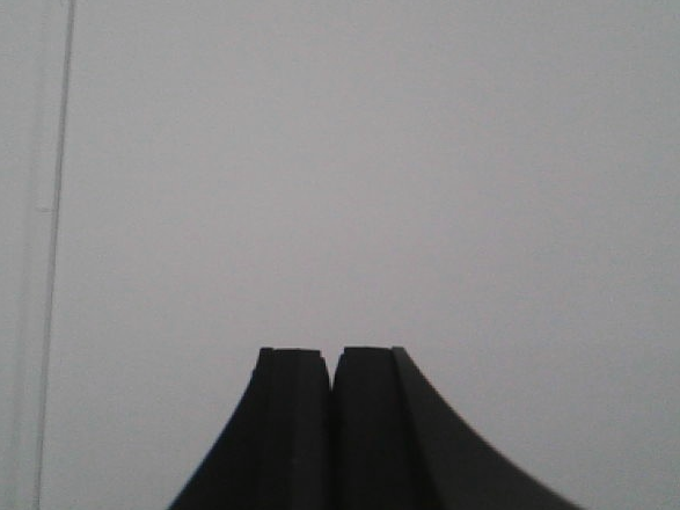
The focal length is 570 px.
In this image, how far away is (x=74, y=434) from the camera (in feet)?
2.566

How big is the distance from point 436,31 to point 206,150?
37.2 centimetres

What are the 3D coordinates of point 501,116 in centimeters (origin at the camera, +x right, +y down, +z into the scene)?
(22.9, -19.7, 81.5)

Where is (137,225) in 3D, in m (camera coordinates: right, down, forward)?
(-0.285, -0.042, 0.800)

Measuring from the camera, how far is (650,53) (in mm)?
822

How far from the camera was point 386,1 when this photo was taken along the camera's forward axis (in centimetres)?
82.8

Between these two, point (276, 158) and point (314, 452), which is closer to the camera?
point (314, 452)

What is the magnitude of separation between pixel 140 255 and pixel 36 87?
290mm

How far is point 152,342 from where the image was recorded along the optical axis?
0.789 metres

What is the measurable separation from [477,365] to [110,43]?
2.281 feet

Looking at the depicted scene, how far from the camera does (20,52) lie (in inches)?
32.24

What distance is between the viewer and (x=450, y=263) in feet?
2.625

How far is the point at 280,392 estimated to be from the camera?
0.307 feet

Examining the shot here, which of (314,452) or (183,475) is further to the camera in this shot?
(183,475)

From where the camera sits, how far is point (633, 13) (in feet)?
2.712

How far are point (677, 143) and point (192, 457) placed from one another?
797 mm

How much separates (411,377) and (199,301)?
2.377 ft

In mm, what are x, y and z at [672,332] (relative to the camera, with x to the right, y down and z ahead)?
(450, 104, 796)

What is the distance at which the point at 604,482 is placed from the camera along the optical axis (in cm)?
78.5

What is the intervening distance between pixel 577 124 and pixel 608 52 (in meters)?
0.116
